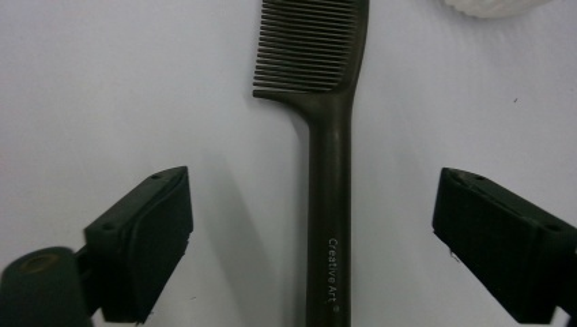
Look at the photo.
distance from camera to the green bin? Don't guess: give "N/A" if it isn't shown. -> N/A
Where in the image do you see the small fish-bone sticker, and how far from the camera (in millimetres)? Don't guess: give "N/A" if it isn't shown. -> N/A
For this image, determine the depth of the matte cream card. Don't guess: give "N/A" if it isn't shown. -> N/A
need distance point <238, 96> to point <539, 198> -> about 175 mm
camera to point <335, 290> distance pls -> about 118 mm
